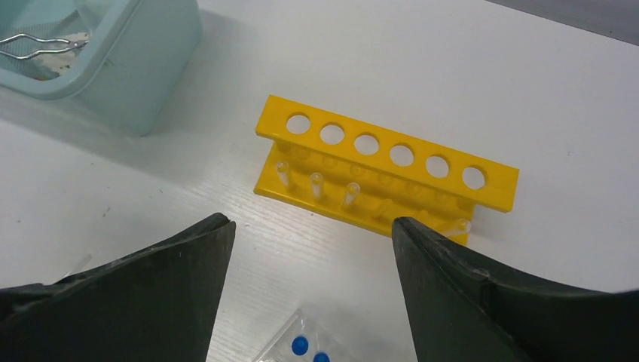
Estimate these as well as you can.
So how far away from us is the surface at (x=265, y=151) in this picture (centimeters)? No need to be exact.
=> About 38 cm
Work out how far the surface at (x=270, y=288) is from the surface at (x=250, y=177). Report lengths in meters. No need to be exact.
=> About 0.12 m
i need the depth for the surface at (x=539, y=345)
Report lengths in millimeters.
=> About 56 mm
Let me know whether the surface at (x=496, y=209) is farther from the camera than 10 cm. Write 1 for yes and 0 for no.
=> 1
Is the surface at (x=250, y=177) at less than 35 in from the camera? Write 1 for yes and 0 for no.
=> 1
